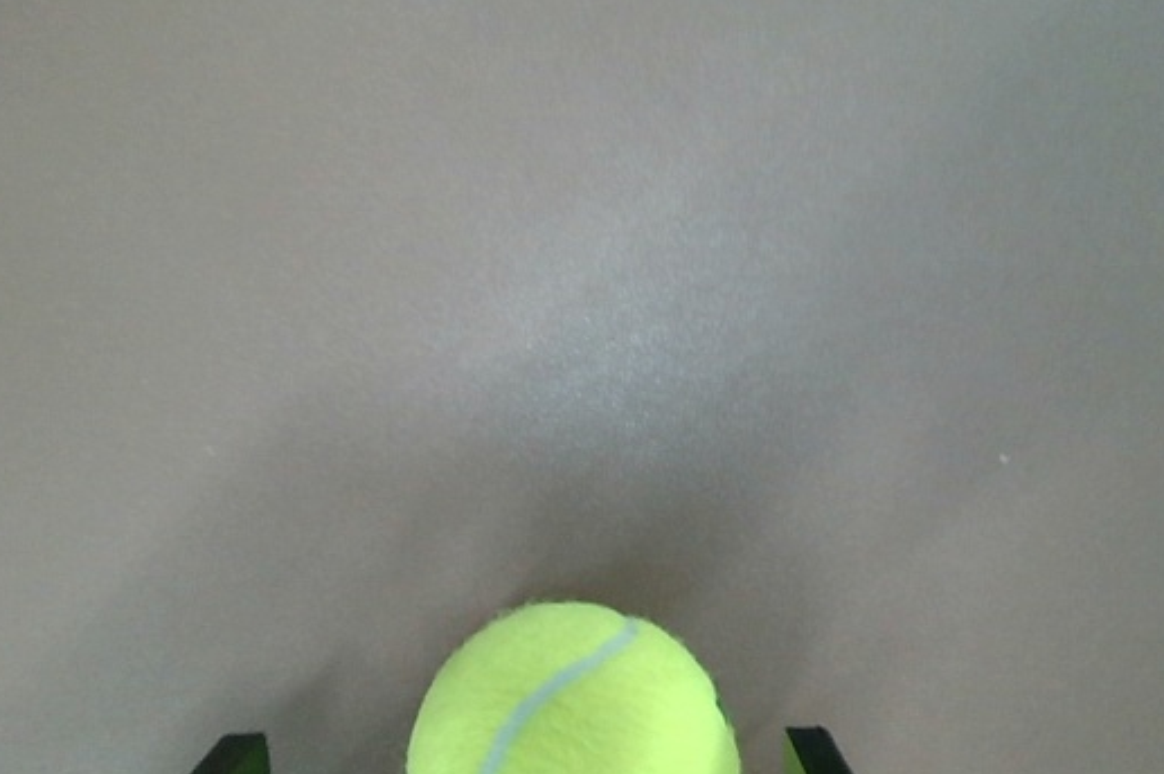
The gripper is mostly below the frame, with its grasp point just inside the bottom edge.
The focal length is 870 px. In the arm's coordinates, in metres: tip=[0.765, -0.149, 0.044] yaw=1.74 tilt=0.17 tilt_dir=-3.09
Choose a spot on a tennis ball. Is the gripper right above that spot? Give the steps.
Tennis ball: at (570, 772)
Where the gripper would land: (528, 748)
Gap right in the image: about 0.008 m
Gap up in the image: about -0.003 m
Image right, in the arm's axes = (cos(yaw), sin(yaw)) = (cos(1.74), sin(1.74)) = (-0.168, 0.986)
Image up, in the arm's axes = (-sin(yaw), cos(yaw)) = (-0.986, -0.168)
Move = gap right * image right + gap up * image up = 0.008 * (-0.168, 0.986) + (-0.003) * (-0.986, -0.168) = (0.002, 0.008) m
Target = tip + move = (0.765, -0.149) + (0.002, 0.008) = (0.767, -0.141) m
Length of the move = sqrt(0.002^2 + 0.008^2) = 0.008 m
Lined up (within 0.02 m)? 0.008 < 0.02, so yes
